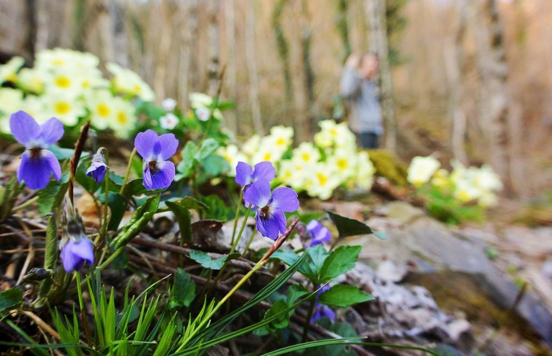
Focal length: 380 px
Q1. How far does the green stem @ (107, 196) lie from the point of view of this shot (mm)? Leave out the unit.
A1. 123

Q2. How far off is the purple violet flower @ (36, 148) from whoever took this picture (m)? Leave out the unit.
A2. 0.120

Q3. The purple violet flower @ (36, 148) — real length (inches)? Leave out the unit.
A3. 0.9

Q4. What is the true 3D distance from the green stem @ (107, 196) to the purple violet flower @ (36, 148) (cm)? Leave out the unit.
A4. 2.6

